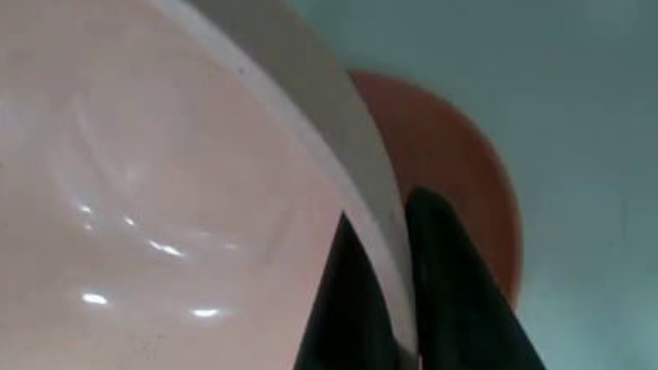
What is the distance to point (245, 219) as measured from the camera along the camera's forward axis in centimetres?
14.3

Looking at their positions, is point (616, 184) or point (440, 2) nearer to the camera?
point (616, 184)

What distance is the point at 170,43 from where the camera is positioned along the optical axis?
126mm

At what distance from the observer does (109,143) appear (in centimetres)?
14.4

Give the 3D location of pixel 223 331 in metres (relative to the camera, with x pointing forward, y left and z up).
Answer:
(0.150, 0.029, -0.040)

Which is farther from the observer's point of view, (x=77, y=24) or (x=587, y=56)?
(x=587, y=56)

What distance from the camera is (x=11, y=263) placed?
0.156 m

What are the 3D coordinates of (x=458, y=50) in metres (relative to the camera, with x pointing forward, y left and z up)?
(0.206, -0.048, 0.050)

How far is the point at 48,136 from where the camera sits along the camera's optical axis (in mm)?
145

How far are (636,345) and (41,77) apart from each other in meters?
0.159

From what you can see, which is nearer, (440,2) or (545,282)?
(545,282)

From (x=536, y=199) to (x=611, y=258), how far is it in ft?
0.089

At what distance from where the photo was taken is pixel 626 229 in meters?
0.147

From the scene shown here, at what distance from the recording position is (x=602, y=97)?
0.173 m

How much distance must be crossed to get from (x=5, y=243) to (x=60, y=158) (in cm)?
3.1

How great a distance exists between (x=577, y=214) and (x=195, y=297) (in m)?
0.110

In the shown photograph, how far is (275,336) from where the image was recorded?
0.143 metres

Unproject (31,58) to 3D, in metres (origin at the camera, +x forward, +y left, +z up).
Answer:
(0.132, 0.069, 0.029)

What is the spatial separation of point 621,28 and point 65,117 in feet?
0.574

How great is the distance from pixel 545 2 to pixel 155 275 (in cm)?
16.5

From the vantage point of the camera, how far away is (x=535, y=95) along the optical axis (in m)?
0.183
